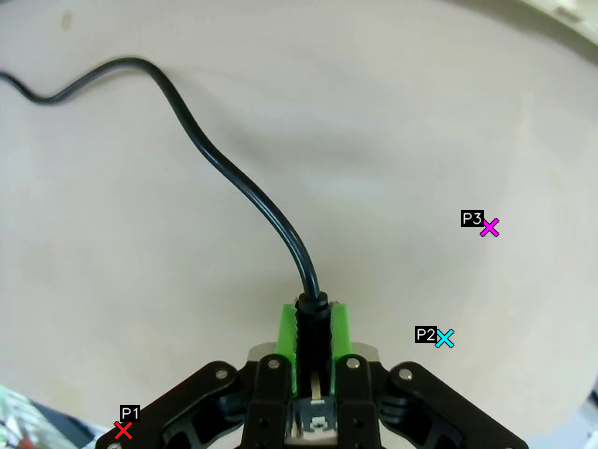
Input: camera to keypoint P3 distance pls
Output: 22.6 cm
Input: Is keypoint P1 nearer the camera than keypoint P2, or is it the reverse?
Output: keypoint P1
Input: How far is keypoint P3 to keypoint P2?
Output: 9.3 cm
